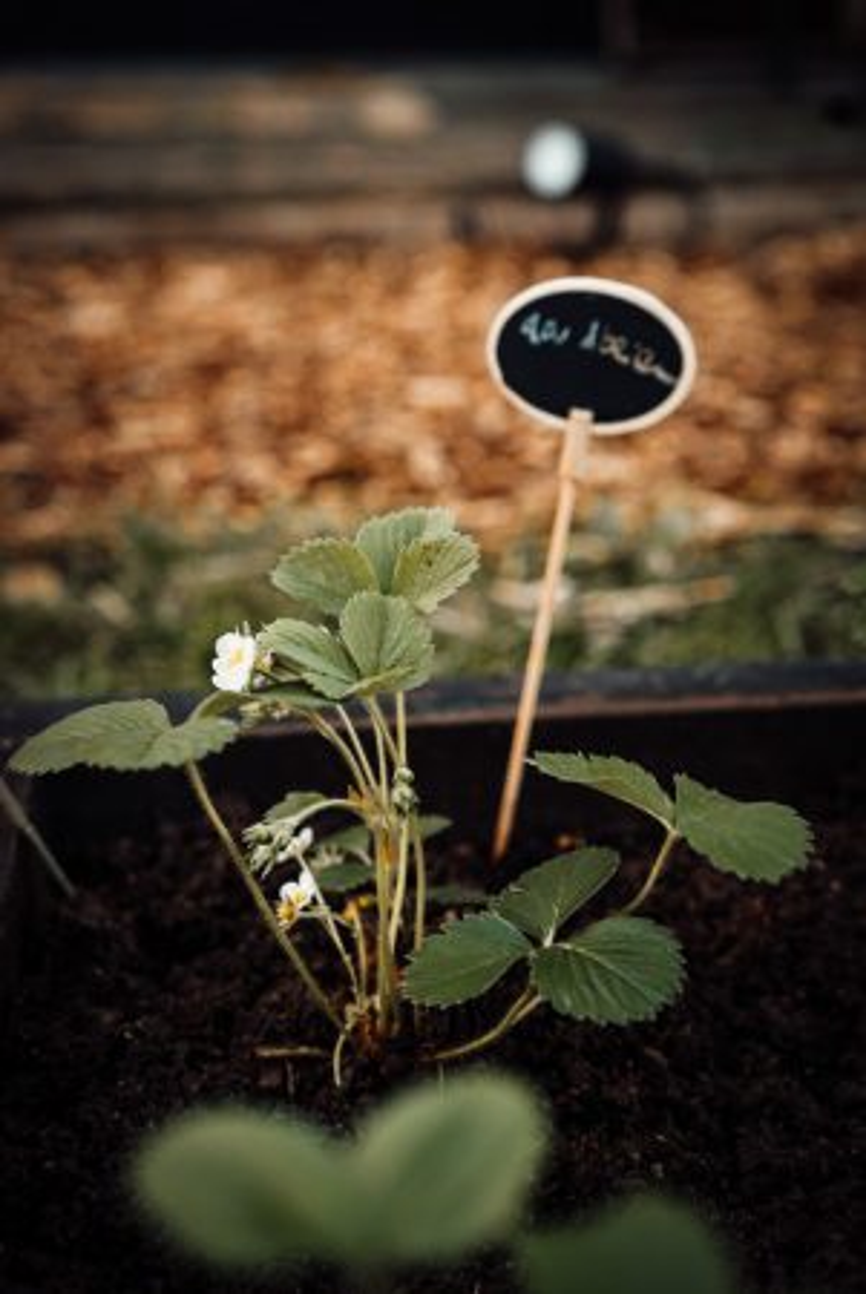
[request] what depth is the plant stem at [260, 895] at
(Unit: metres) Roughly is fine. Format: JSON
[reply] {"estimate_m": 0.70}
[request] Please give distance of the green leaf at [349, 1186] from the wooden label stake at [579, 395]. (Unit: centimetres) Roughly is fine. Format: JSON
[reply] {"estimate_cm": 36}
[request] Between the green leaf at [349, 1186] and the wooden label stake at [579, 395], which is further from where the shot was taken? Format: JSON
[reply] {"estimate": "wooden label stake"}
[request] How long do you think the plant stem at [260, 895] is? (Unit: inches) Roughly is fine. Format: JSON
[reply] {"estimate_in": 4}
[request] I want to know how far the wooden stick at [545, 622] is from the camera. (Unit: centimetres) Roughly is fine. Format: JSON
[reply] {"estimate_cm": 78}
